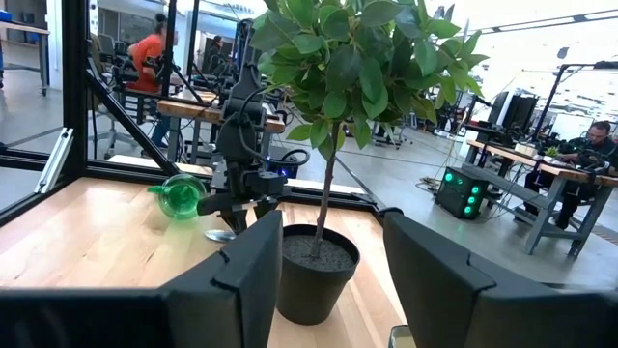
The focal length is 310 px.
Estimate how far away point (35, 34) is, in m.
4.46
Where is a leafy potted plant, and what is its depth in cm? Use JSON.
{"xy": [328, 126], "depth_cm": 29.8}
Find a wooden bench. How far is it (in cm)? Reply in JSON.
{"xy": [87, 241], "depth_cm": 48.0}
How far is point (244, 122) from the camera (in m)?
0.52
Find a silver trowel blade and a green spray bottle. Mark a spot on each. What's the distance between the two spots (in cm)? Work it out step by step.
Silver trowel blade: pixel (219, 235), depth ≈ 56.9 cm
Green spray bottle: pixel (179, 196), depth ≈ 60.1 cm
Offset in the image plane ≈ 11.0 cm
Depth offset = 60.1 - 56.9 = 3.2 cm
Straight-line distance = √(offset in the image plane² + depth offset²) = √(11.0² + 3.2²) = 11.5 cm
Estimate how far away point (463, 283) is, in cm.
6.2
